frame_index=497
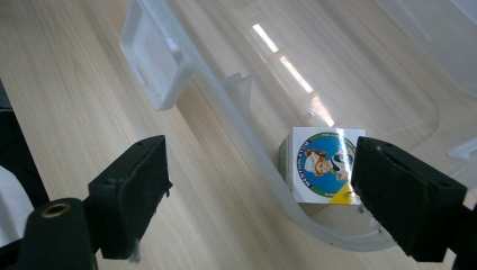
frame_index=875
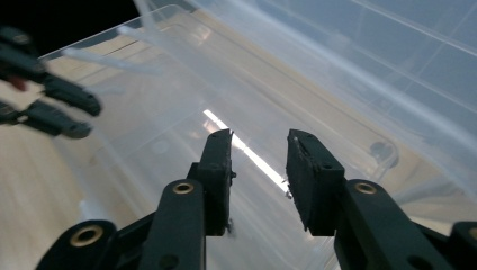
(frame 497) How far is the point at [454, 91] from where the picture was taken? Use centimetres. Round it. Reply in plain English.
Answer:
The camera is 23 centimeters from the point at [454, 91].
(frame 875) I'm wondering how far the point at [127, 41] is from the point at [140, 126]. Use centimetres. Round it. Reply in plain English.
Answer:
I'd say 23 centimeters.
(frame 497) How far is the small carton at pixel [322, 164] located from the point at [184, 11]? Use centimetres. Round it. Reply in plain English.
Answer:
approx 21 centimeters
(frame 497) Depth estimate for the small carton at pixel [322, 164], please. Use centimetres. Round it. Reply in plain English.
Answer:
That's 14 centimeters.
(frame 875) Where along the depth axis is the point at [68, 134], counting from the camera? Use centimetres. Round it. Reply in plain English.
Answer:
It's roughly 18 centimeters from the lens.
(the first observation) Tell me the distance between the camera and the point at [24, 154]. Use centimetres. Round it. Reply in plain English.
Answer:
It's roughly 24 centimeters from the lens.
